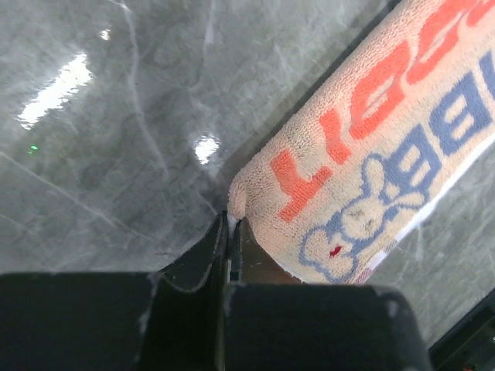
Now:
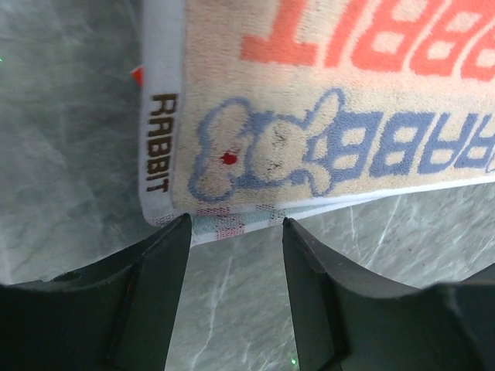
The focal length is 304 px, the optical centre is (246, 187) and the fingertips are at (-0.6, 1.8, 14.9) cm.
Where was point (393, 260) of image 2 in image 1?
[449, 235]
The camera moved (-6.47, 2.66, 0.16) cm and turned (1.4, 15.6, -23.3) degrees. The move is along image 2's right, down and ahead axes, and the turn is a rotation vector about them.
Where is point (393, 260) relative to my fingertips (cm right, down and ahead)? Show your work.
Match in image 1: (449, 235)
Lens distortion: small
Without the rotation = (449, 235) rotated by (-1.4, -15.6, 23.3) degrees = (317, 289)
Disparity in x = 317 - 393 = -76 px
Pixels from centre = 317 - 246 = 71 px
Depth = (focal length * move right - pixels from centre * move ahead) / disparity = (304 * (-6.47) - 71 * 0.16) / (-76) = (-1966.88 - 11.36) / (-76) = -1978.24 / (-76) = 26.0 cm
Right of the camera = (x - centre x) * depth / focal length = (393 - 246) * 26.0 / 304 = 12.6 cm
Down from the camera = (y - centre y) * depth / focal length = (260 - 187) * 26.0 / 304 = 6.2 cm
Offset = (right, down, depth) - fingertips = (12.6, 6.2, 26.0) - (-0.6, 1.8, 14.9) = (13.2, 4.4, 11.1) cm
Between the fingers? no
